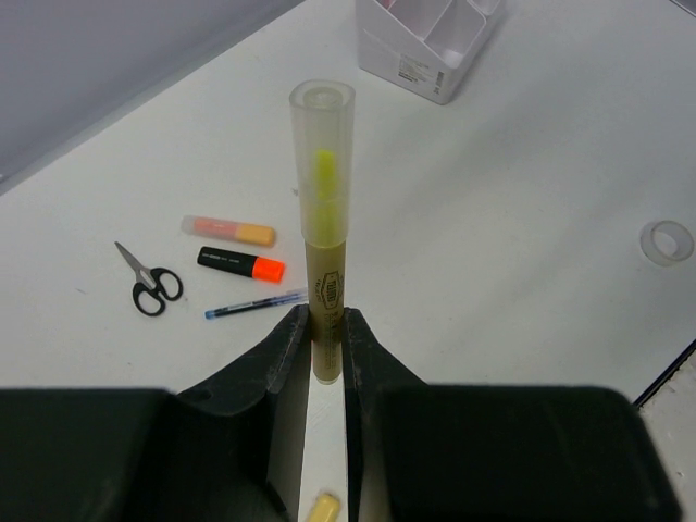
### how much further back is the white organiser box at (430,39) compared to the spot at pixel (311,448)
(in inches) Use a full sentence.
Measured from the camera, the white organiser box at (430,39) sits behind the spot at pixel (311,448) by 3.8 in.

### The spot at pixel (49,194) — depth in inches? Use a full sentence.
The spot at pixel (49,194) appears at a camera distance of 22.2 in.

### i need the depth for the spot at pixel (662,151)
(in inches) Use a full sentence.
The distance from the camera to the spot at pixel (662,151) is 21.5 in.

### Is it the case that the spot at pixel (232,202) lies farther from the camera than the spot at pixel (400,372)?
Yes

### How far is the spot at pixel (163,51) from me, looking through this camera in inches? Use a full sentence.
The spot at pixel (163,51) is at a depth of 23.8 in.

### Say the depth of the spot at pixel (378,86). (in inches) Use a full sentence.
The spot at pixel (378,86) is at a depth of 23.5 in.

